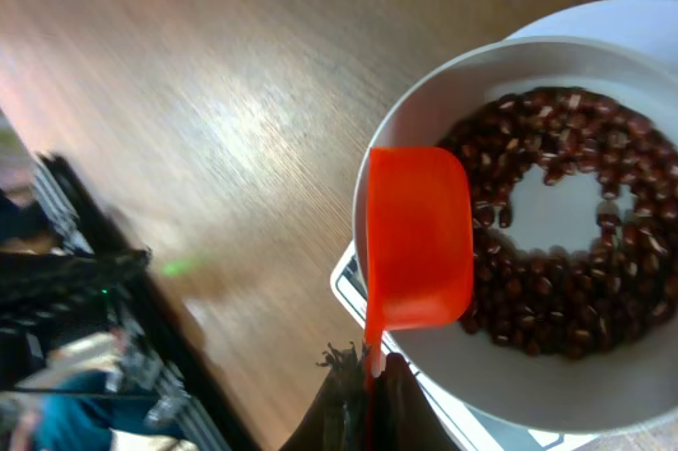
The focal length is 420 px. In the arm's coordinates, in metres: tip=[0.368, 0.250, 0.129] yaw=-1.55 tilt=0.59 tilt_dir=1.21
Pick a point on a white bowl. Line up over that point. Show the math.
White bowl: pixel (618, 391)
Spot straight below the gripper: (495, 267)
Gap right in the picture ≈ 0.047 m
Gap up in the picture ≈ -0.026 m
Picture right, in the arm's axes = (cos(yaw), sin(yaw)) = (cos(-1.55), sin(-1.55)) = (0.021, -1.000)
Picture up, in the arm's axes = (-sin(yaw), cos(yaw)) = (1.000, 0.021)
Move = gap right · picture right + gap up · picture up = 0.047 · (0.021, -1.000) + (-0.026) · (1.000, 0.021) = (-0.025, -0.048) m
Goal = tip + move = (0.368, 0.250) + (-0.025, -0.048) = (0.343, 0.202) m
Length of the move = √((-0.025)² + (-0.048)²) = 0.054 m
Lined up before the move (within 0.02 m)? 0.054 ≥ 0.02, so no
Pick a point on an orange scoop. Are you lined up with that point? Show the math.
Orange scoop: pixel (417, 215)
Spot straight below the gripper: (495, 267)
Gap right in the picture ≈ -0.005 m
Gap up in the picture ≈ 0.032 m
Picture right, in the arm's axes = (cos(yaw), sin(yaw)) = (cos(-1.55), sin(-1.55)) = (0.021, -1.000)
Picture up, in the arm's axes = (-sin(yaw), cos(yaw)) = (1.000, 0.021)
Move = gap right · picture right + gap up · picture up = -0.005 · (0.021, -1.000) + 0.032 · (1.000, 0.021) = (0.032, 0.006) m
Goal = tip + move = (0.368, 0.250) + (0.032, 0.006) = (0.400, 0.256) m
Length of the move = √(0.032² + 0.006²) = 0.033 m
Lined up (within 0.02 m)? 0.033 ≥ 0.02, so no
